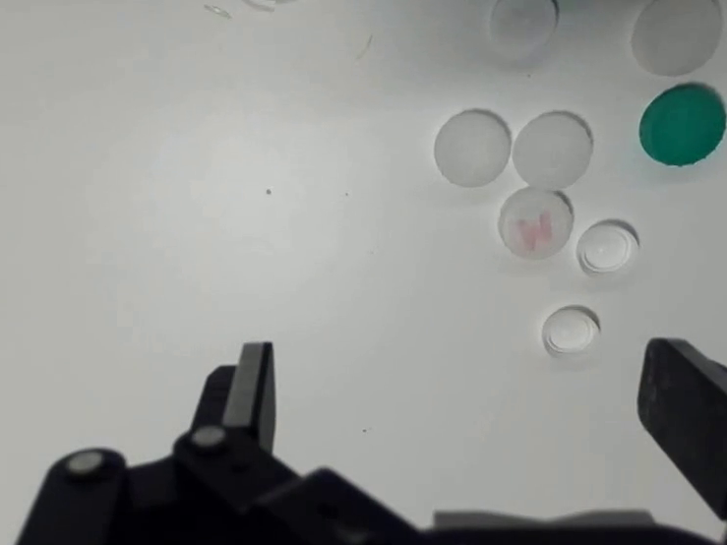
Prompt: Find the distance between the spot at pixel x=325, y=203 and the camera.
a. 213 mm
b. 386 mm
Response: b

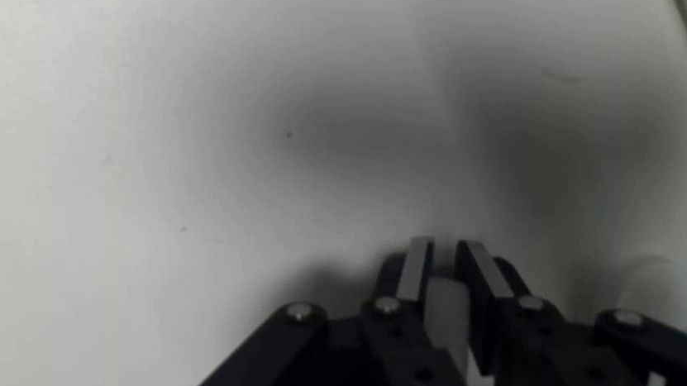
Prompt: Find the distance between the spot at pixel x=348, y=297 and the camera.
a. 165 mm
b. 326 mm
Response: a

